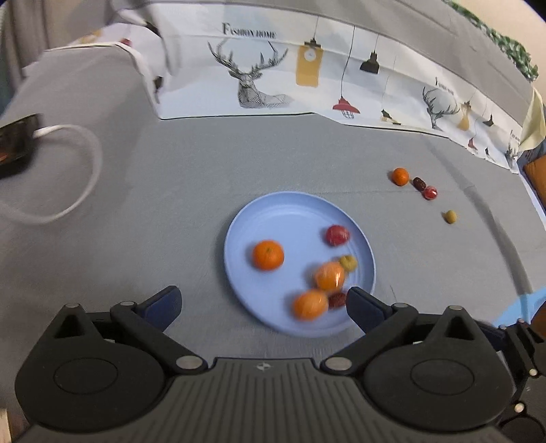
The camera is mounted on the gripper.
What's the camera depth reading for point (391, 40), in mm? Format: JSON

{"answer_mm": 464}

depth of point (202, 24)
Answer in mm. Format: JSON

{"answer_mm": 404}

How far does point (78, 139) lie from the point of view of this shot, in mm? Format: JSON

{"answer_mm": 194}

